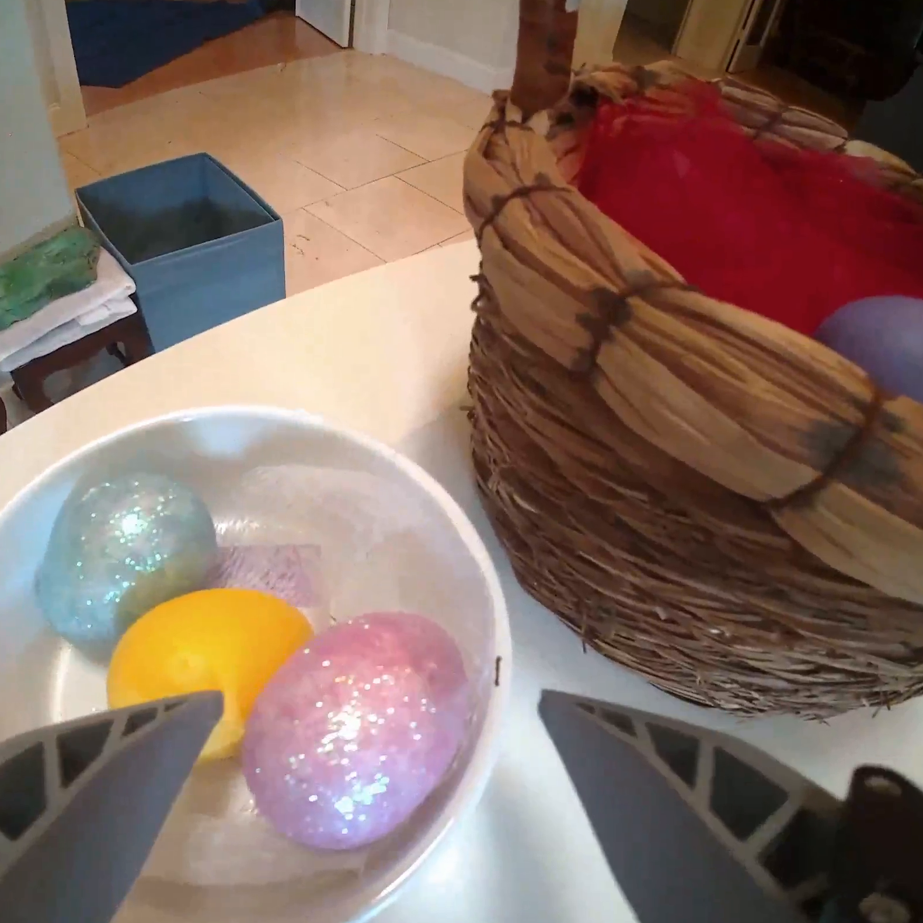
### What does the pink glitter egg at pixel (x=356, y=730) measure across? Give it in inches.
2.2 inches

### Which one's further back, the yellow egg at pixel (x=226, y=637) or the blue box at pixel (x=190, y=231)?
the blue box

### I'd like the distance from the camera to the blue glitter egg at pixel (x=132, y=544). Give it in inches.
5.5 inches

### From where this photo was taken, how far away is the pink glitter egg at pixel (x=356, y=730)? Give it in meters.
0.112 meters

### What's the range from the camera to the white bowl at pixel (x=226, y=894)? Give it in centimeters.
11.5 centimeters

